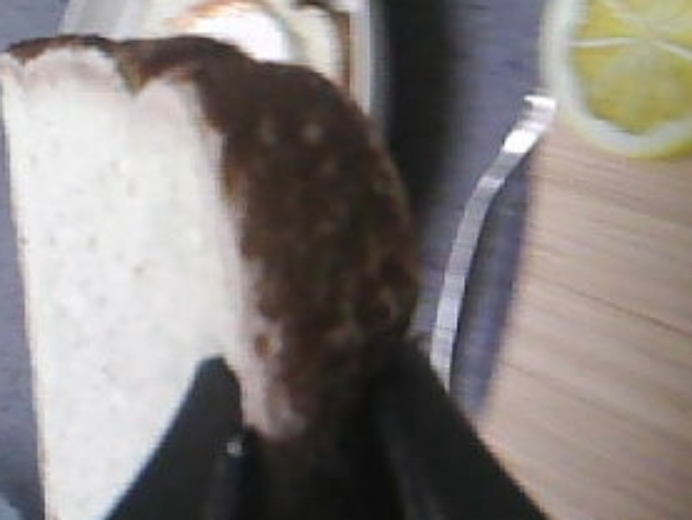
[request] Depth reading at the bread at pixel (x=136, y=263) in cm?
[reply] 12.9 cm
[request] Quick sanity check: the point at (x=168, y=326) more than 20 cm out from the camera? (yes/no)
[reply] no
[request] How much is the distance from the bread at pixel (x=136, y=263) to the point at (x=231, y=6) in cm?
[reply] 29.7 cm
[request] What's the camera's distance to the point at (x=281, y=131) in cm?
[reply] 10.6 cm
[request] The point at (x=510, y=106) or the point at (x=138, y=31): which one is farther away from the camera?
[reply] the point at (x=138, y=31)
[request] Which one is farther, camera-wise: the point at (x=231, y=6) or the point at (x=286, y=296)?
[reply] the point at (x=231, y=6)
[request] Estimate the real-world distance between the point at (x=206, y=501) and the point at (x=281, y=131). Measure in cm.
[reply] 3.4 cm
[request] From this vantage point, how far off is the point at (x=206, y=501) in cm?
[reply] 8.8 cm
